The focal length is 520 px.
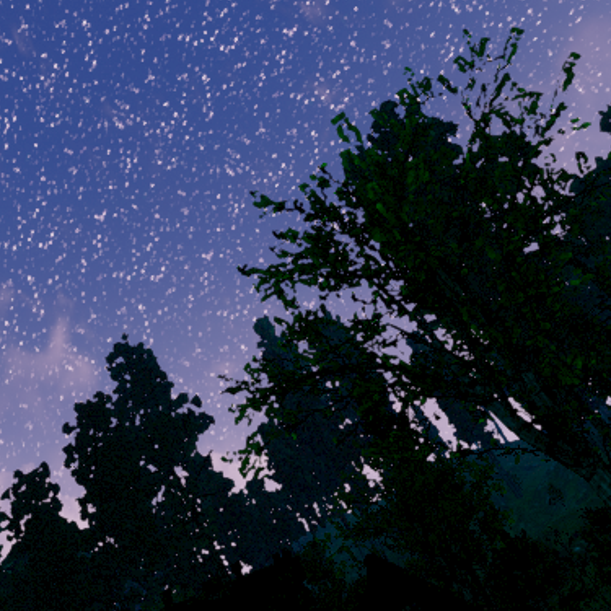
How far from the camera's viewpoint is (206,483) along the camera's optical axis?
7971 cm

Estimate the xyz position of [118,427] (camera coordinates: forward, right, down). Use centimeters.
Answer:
(7336, -2682, 1731)

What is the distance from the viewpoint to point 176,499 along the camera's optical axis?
227 feet

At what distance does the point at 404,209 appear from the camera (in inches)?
774

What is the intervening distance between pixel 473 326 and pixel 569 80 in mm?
6452

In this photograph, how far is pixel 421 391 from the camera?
41.0ft

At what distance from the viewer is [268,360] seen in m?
15.0

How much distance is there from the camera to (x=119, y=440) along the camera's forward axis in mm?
71115

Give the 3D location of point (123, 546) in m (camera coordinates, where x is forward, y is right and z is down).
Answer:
(65.02, -22.68, 29.47)

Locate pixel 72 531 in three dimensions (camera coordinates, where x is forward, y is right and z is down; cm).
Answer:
(6435, -2900, 2792)

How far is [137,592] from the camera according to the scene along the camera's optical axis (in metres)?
73.8

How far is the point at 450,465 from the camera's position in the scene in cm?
3375

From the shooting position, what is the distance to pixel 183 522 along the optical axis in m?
66.9
